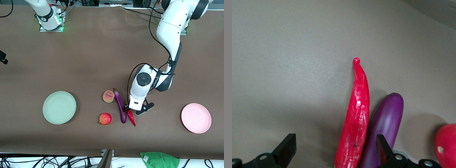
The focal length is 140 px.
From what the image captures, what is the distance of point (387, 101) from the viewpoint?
0.613 ft

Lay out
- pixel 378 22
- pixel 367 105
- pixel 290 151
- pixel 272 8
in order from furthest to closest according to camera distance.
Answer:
1. pixel 378 22
2. pixel 272 8
3. pixel 367 105
4. pixel 290 151

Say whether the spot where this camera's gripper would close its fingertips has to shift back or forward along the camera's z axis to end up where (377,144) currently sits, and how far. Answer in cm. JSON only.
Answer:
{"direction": "back", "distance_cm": 2.2}

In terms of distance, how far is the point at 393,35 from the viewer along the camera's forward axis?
223mm

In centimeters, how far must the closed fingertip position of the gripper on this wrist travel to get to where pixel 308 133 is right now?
4.8

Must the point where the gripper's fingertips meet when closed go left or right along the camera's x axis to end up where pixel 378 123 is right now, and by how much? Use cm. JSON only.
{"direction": "right", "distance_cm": 5.4}

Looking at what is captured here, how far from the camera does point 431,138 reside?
0.717ft

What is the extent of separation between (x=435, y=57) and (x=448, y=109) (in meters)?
0.090

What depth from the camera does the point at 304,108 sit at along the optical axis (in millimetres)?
192

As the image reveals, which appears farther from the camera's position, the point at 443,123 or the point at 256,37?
the point at 443,123

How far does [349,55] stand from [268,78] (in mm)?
121

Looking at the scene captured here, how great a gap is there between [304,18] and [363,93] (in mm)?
141

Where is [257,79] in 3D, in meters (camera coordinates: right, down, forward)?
(-0.121, -0.009, 0.184)

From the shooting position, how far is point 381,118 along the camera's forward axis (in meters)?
0.178

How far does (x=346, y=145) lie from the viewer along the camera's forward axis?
0.548 feet

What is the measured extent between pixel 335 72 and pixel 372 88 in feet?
0.201

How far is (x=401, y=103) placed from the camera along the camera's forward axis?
0.186 m

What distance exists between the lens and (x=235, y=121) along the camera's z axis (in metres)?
0.176

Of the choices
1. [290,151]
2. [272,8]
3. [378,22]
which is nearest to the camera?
[290,151]

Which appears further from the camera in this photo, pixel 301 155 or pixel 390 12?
pixel 390 12

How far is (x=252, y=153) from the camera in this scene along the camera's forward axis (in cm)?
17.6

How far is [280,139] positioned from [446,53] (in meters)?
0.301

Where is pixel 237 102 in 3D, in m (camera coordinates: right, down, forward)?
(-0.143, 0.022, 0.178)

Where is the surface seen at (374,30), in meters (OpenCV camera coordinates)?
(0.048, -0.089, 0.218)

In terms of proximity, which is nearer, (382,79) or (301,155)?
(301,155)

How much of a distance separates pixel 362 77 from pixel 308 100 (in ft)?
0.274

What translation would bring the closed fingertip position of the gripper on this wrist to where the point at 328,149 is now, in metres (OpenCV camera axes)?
(-0.013, 0.030, 0.028)
